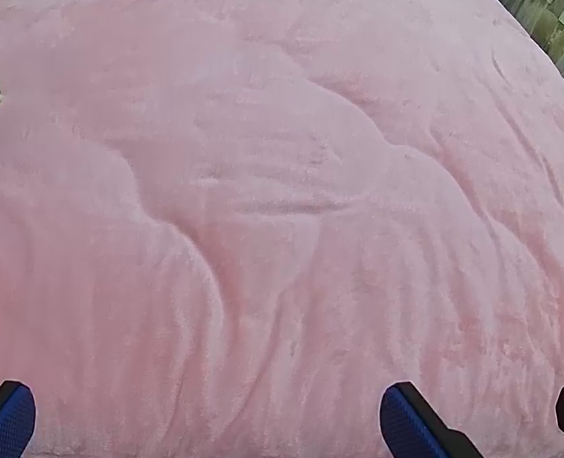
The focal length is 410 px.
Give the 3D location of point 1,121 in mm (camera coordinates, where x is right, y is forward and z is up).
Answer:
(-439, 532, 185)

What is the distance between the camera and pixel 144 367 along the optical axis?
377 millimetres

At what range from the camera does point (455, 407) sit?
1.250ft

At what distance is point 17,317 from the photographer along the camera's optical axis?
381mm

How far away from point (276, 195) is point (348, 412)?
0.852ft

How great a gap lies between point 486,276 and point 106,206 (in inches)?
18.81

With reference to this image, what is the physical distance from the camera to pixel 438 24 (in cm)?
80.9

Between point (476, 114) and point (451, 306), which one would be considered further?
point (476, 114)

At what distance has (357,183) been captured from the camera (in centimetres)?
51.9

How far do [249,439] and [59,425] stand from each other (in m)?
0.193

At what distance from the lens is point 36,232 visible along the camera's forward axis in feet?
1.440

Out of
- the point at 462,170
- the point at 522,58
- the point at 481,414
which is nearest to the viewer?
the point at 481,414

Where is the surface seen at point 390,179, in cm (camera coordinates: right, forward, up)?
(14.4, 52.8, 6.5)

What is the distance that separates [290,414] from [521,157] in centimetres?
53.9

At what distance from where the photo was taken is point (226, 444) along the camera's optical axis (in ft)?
1.146

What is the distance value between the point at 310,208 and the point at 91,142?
315mm

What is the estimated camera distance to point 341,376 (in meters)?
0.388

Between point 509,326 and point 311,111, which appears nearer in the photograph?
point 509,326

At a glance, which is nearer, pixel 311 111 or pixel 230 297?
pixel 230 297

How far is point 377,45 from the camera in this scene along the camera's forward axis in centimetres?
72.0

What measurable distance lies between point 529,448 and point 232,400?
0.352m

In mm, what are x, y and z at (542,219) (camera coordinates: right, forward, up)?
(392, 522, 23)

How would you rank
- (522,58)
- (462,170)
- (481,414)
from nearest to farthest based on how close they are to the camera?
1. (481,414)
2. (462,170)
3. (522,58)
